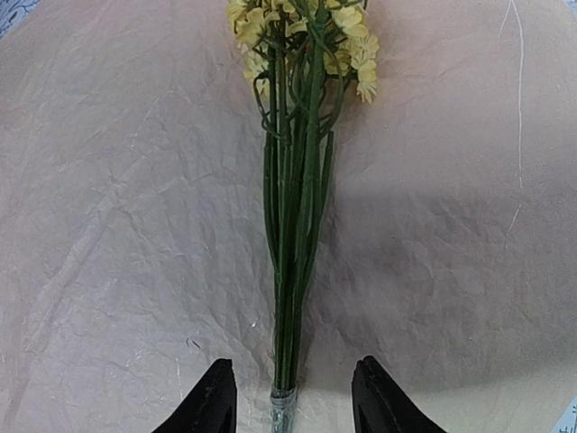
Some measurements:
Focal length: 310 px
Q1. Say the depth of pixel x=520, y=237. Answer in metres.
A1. 0.116 meters

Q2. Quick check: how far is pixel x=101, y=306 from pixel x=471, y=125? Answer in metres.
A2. 0.206 meters

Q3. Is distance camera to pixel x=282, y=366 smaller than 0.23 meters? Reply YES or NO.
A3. YES

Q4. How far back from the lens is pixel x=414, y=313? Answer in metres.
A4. 0.119 meters

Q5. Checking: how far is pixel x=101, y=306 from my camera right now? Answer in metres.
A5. 0.135 meters

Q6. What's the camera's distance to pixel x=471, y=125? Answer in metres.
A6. 0.125 meters

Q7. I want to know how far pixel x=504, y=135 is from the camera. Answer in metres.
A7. 0.123 meters

